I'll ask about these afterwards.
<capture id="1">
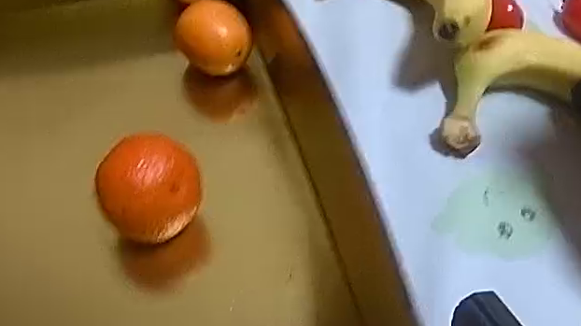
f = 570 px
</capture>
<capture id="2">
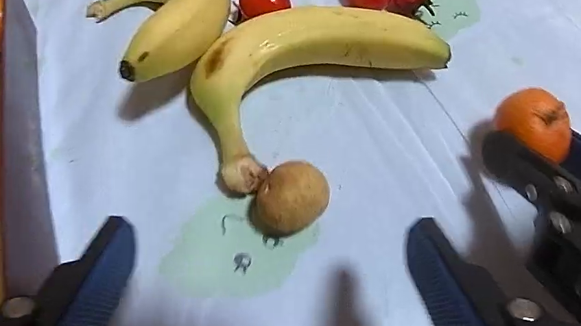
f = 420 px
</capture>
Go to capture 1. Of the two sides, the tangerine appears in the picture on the left.
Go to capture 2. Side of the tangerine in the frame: right.
